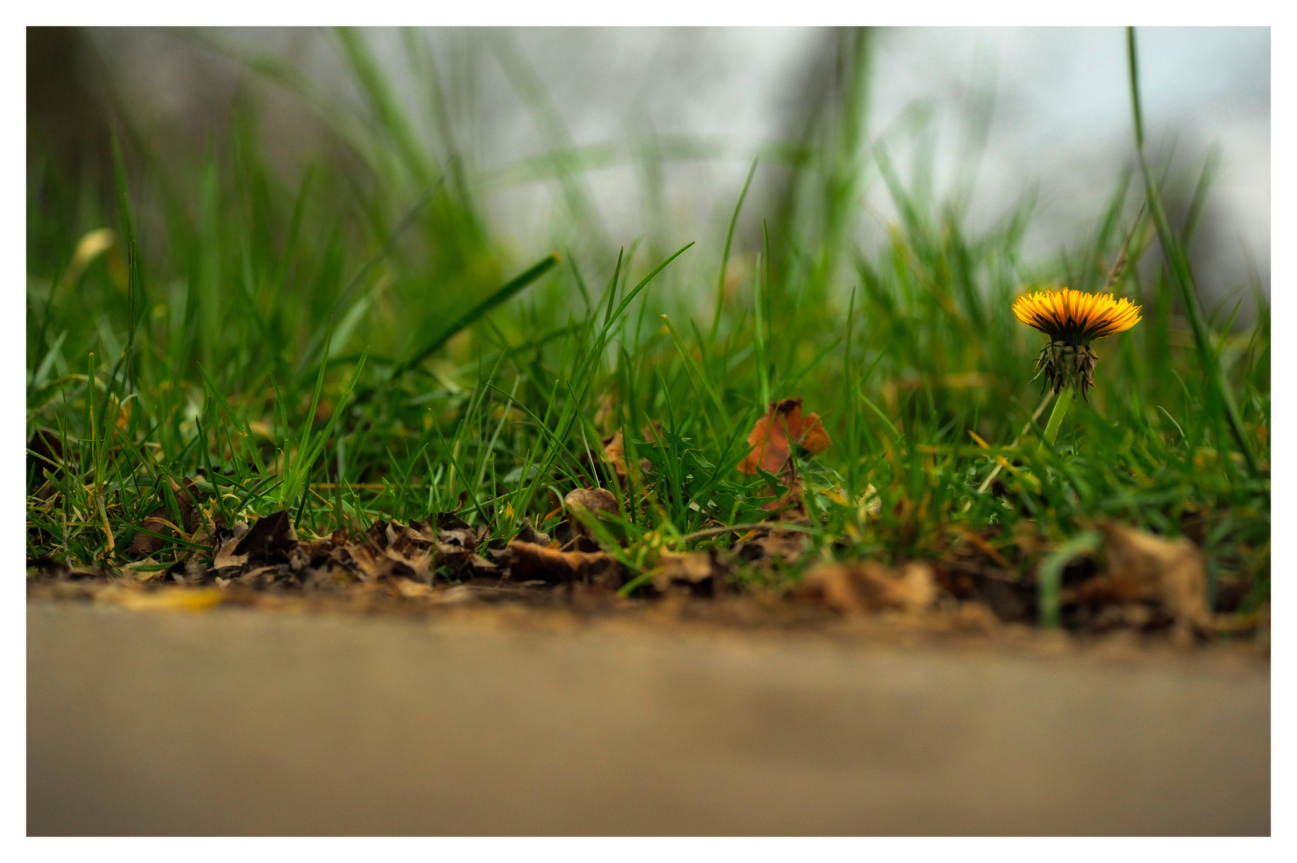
Question: How wide do my fingers need to spread to hold the yellow dandelion flower at pixel [1073, 331]? Answer in inches.
Answer: 1.2 in

Question: What does the blurred grass blade at pixel [1184, 268] measure across? Answer in inches.
Answer: 0.2 in

Question: Figure out the length of the blurred grass blade at pixel [1184, 268]. Answer in inches.
Answer: 5.1 in

Question: Find the distance between the blurred grass blade at pixel [1184, 268] and the yellow dandelion flower at pixel [1073, 331]. Answer in inches.
Answer: 1.4 in

